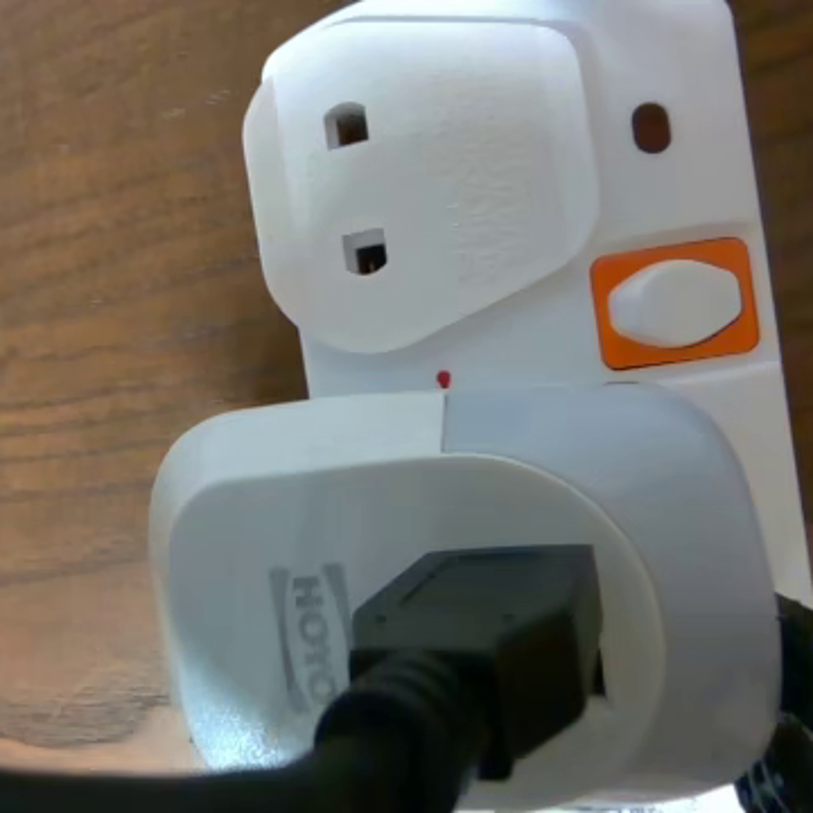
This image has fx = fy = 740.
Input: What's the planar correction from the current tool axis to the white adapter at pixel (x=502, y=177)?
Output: Right 1.0 inches; up 2.3 inches.
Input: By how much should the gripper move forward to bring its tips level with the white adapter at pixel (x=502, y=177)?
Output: Around 1.2 inches.
